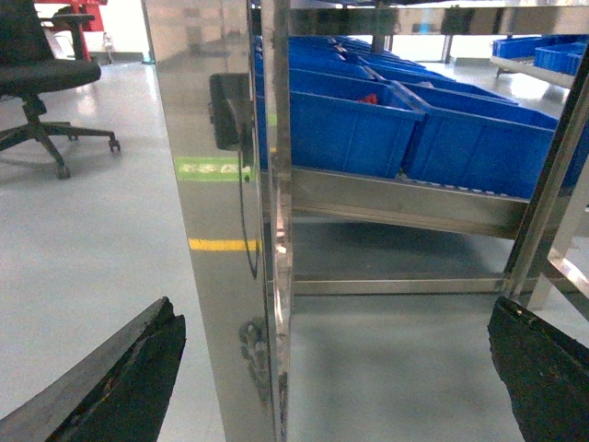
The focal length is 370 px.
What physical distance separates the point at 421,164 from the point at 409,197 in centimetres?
8.8

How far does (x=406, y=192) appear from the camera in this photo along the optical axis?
832 mm

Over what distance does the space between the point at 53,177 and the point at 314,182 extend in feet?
4.527

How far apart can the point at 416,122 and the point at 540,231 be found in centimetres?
35.9

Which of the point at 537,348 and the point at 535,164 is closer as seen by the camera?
the point at 537,348

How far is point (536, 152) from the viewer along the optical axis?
2.769 feet

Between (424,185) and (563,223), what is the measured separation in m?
0.283

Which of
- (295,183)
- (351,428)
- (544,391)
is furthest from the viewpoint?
(295,183)

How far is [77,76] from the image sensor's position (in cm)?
156.3

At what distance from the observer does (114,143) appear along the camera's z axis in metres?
1.906

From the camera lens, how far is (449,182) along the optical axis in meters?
0.887

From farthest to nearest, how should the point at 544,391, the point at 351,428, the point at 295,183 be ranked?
the point at 295,183 → the point at 351,428 → the point at 544,391

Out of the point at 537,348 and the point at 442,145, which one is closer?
the point at 537,348

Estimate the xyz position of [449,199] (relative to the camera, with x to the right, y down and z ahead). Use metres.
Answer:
(0.342, -0.067, 0.843)

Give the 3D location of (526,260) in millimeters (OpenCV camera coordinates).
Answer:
(521, 73, 841)

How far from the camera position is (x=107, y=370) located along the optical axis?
0.071 metres

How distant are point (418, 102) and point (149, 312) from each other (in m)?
0.860

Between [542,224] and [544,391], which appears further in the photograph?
[542,224]

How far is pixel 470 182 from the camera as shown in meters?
0.888

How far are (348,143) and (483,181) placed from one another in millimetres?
354

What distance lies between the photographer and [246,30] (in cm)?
14.4

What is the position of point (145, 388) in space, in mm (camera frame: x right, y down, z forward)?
(-34, 35, 80)

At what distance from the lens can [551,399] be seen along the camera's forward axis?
77 mm
